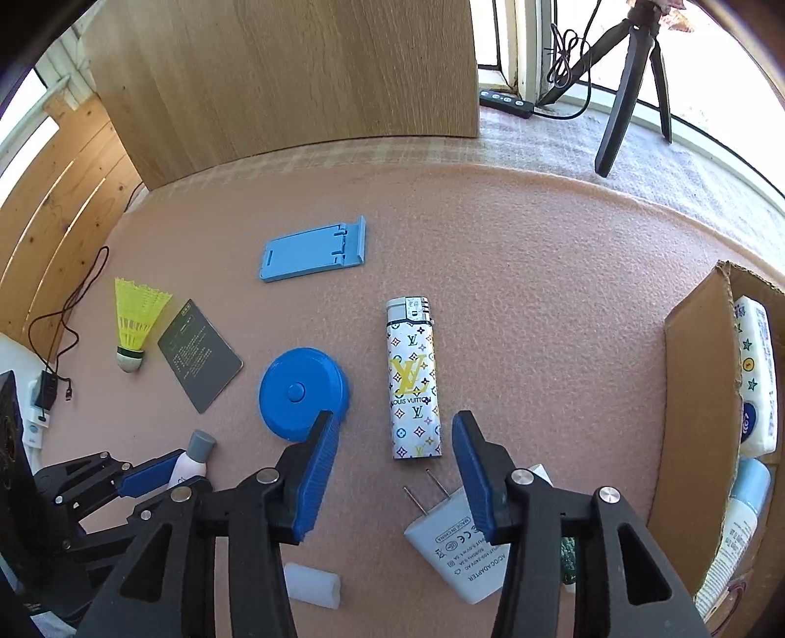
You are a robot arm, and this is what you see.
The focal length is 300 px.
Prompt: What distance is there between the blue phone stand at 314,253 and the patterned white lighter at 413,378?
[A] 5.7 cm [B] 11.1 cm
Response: [B]

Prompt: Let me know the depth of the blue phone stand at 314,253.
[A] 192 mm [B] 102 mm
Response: [A]

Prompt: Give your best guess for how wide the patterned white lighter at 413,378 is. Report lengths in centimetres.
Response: 2.3 cm.

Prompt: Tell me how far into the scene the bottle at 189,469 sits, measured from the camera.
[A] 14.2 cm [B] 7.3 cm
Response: [A]

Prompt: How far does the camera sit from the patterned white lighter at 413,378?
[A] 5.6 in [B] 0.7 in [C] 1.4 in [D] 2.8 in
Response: [A]

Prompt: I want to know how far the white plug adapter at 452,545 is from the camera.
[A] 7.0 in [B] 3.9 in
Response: [B]

